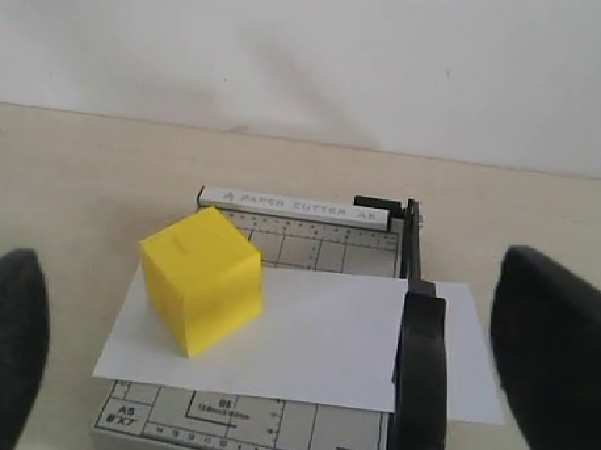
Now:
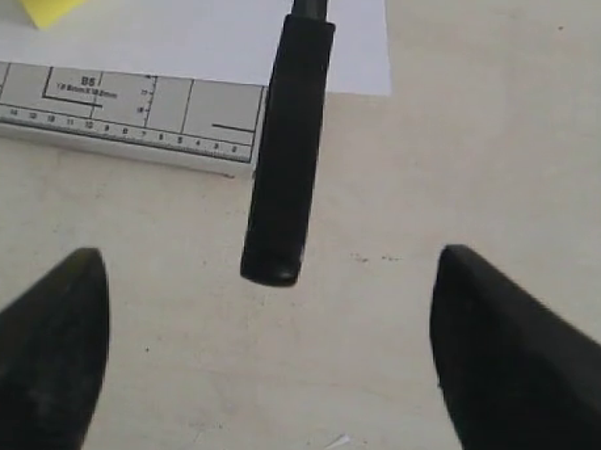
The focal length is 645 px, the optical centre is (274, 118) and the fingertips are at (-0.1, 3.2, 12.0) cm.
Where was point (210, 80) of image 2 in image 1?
[333, 405]
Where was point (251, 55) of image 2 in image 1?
[366, 381]
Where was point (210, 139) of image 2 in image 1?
out of view
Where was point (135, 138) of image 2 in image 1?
out of view
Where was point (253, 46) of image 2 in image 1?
[367, 373]
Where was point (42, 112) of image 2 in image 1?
[184, 430]
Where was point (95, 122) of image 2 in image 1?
[229, 441]
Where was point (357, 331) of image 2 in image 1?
out of view
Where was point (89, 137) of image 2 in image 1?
out of view
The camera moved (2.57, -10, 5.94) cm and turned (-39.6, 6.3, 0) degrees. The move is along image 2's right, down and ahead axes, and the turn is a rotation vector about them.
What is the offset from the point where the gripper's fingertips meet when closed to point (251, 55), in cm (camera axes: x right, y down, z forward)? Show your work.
In image 1: (366, 381)
Lens distortion: small
With the camera's turn undone = (366, 381) rotated by (39.6, -6.3, 0) degrees = (290, -85)
Disparity in y = -85 - 55 = -140 px
Pixels from centre = -85 - 118 = -203 px
Depth = (focal length * move down - pixels from centre * move ahead) / disparity = (645 * (-10) - (-203) * 5.94) / (-140) = (-6450 - (-1205.82)) / (-140) = -5244.18 / (-140) = 37.5 cm
Right of the camera = (x - centre x) * depth / focal length = (251 - 274) * 37.5 / 645 = -1.3 cm
Down from the camera = (y - centre y) * depth / focal length = (55 - 118) * 37.5 / 645 = -3.7 cm
Offset = (right, down, depth) - fingertips = (-1.3, -3.7, 37.5) - (-0.1, 3.2, 12.0) = (-1.2, -6.9, 25.5) cm
Would the fingertips close on that exact spot? no
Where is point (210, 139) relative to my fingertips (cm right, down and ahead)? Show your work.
In image 1: out of view, so can't triangulate
Depth: about 35.5 cm
Right of the camera = (x - centre x) * depth / focal length = (210 - 274) * 35.5 / 645 = -3.5 cm
Down from the camera = (y - centre y) * depth / focal length = (139 - 118) * 35.5 / 645 = 1.2 cm
Offset = (right, down, depth) - fingertips = (-3.5, 1.2, 35.5) - (-0.1, 3.2, 12.0) = (-3.4, -2.0, 23.5) cm
Would the fingertips close on that exact spot? no
